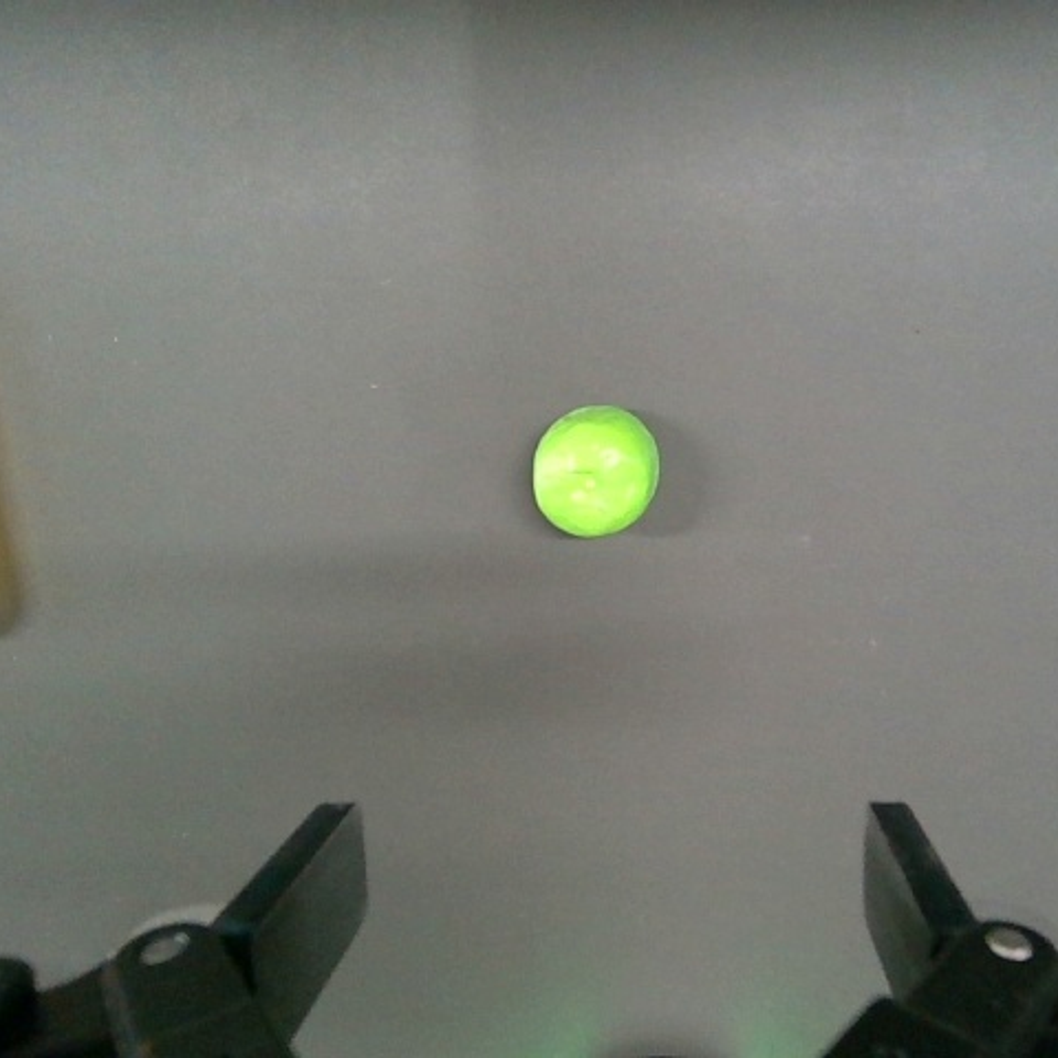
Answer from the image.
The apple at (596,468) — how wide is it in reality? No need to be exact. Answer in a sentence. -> That'd be about 7 centimetres.
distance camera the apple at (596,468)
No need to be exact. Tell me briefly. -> Roughly 48 centimetres from the viewpoint.
